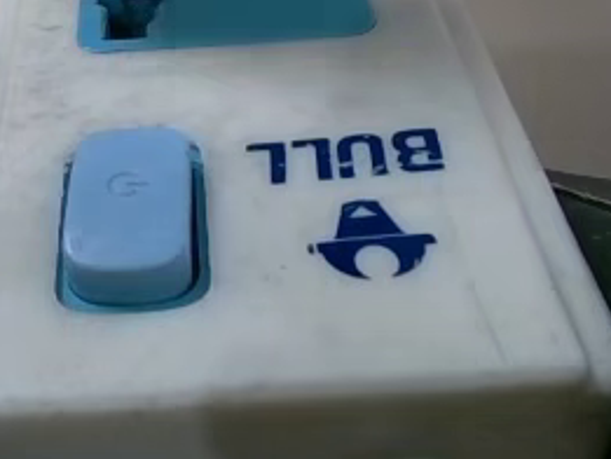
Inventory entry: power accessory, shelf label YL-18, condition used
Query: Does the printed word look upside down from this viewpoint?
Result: Yes, it's upside down.
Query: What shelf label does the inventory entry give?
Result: YL-18
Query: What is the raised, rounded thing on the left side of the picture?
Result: It is a light blue switch button with a power-like symbol on it.
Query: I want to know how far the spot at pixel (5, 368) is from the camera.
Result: 6.5 cm
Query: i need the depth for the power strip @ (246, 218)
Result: 7.5 cm
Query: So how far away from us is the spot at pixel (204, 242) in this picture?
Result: 7.4 cm
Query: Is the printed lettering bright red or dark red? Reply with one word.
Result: Blue
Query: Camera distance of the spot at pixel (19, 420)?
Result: 6.4 cm
